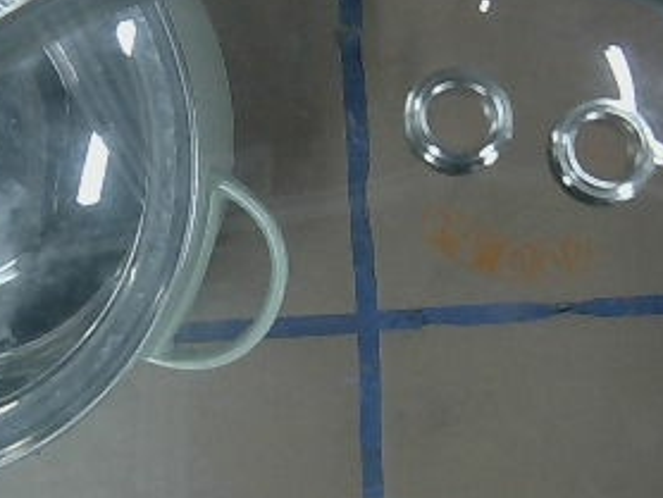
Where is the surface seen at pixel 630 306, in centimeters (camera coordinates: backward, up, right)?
(-51.9, -2.7, 14.1)

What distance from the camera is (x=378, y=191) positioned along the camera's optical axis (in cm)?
50.4

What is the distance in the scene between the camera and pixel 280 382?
52.2cm

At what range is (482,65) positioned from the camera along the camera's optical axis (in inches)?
18.46

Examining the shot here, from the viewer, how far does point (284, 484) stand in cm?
53.1

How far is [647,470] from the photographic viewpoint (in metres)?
0.53

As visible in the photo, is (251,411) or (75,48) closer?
(75,48)

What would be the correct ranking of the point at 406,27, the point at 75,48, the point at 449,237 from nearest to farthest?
the point at 75,48 → the point at 406,27 → the point at 449,237

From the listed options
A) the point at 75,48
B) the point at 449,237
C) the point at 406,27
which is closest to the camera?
the point at 75,48

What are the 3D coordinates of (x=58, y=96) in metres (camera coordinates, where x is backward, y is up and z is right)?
(-0.394, 0.054, -0.097)

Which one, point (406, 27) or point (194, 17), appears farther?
point (406, 27)

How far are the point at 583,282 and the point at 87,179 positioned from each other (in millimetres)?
242

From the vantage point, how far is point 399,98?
48.3 centimetres

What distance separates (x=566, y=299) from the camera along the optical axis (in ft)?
1.70

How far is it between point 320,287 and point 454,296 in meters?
0.06

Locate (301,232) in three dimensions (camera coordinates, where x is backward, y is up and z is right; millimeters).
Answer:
(-510, 8, -14)

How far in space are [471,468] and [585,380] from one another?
0.228 feet

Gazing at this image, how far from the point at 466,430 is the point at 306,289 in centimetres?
10.4

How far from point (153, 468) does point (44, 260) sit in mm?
157

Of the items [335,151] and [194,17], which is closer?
[194,17]

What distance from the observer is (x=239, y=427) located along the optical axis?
0.53 meters

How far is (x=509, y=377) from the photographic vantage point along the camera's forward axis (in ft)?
1.72

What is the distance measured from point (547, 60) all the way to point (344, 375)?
17.2cm
